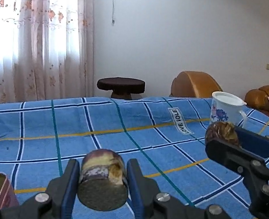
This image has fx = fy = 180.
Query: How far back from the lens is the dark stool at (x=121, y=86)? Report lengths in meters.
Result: approximately 2.080 m
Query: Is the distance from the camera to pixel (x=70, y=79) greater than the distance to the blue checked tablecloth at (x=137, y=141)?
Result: yes
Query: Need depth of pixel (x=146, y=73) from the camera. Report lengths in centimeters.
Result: approximately 256.7 cm
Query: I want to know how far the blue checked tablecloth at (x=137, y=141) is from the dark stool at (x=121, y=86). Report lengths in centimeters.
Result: approximately 174.7 cm
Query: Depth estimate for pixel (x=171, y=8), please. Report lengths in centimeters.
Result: approximately 224.5 cm
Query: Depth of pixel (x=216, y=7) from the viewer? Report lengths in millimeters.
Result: approximately 2137 mm
